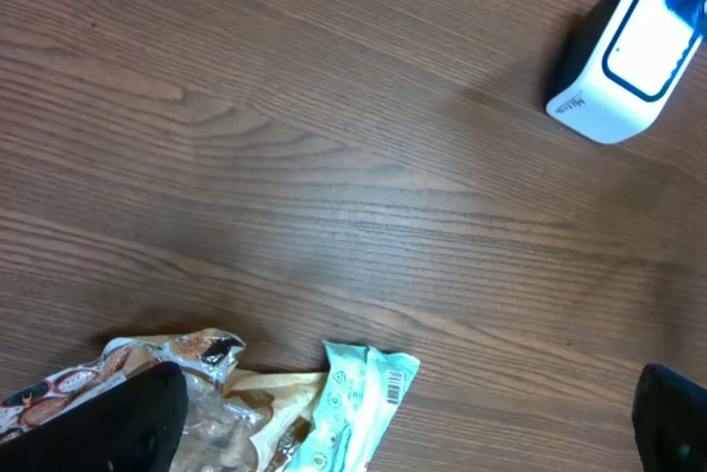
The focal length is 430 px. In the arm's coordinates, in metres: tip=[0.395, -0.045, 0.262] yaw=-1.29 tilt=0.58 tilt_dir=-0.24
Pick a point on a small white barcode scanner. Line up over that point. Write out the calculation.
Small white barcode scanner: at (631, 45)
Where the gripper would land: (303, 287)
Offset right in the image ≈ 0.265 m
Offset up in the image ≈ 0.211 m
Image right, in the arm's axes = (cos(yaw), sin(yaw)) = (cos(-1.29), sin(-1.29)) = (0.277, -0.961)
Image up, in the arm's axes = (-sin(yaw), cos(yaw)) = (0.961, 0.277)
Move = offset right × image right + offset up × image up = 0.265 × (0.277, -0.961) + 0.211 × (0.961, 0.277) = (0.276, -0.196) m
New position = tip + move = (0.395, -0.045) + (0.276, -0.196) = (0.671, -0.241) m
Distance to move = √(0.276² + (-0.196)²) = 0.339 m
Lined up before moving (within 0.02 m)? 0.339 ≥ 0.02, so no
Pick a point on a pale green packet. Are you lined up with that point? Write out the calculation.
Pale green packet: at (372, 375)
Where the gripper would land: (303, 287)
Offset right in the image ≈ 0.050 m
Offset up in the image ≈ -0.064 m
Image right, in the arm's axes = (cos(yaw), sin(yaw)) = (cos(-1.29), sin(-1.29)) = (0.277, -0.961)
Image up, in the arm's axes = (-sin(yaw), cos(yaw)) = (0.961, 0.277)
Move = offset right × image right + offset up × image up = 0.050 × (0.277, -0.961) + (-0.064) × (0.961, 0.277) = (-0.048, -0.066) m
New position = tip + move = (0.395, -0.045) + (-0.048, -0.066) = (0.347, -0.111) m
Distance to move = √((-0.048)² + (-0.066)²) = 0.082 m
Lined up (within 0.02 m)? 0.082 ≥ 0.02, so no
